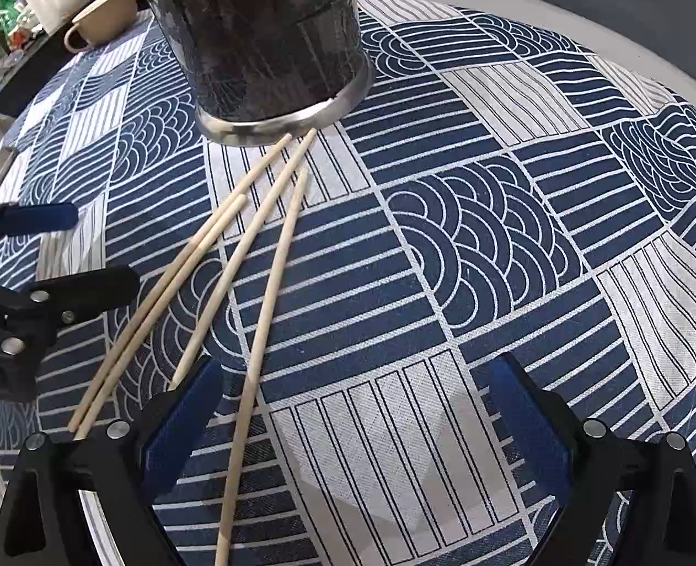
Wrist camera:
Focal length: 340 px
In this photo, of point (522, 254) and point (544, 64), the more distant one is point (544, 64).
From where the picture was taken, point (303, 21) is about 0.116 meters away.
The Euclidean distance from point (544, 64) to point (303, 21) measures 0.177 meters.
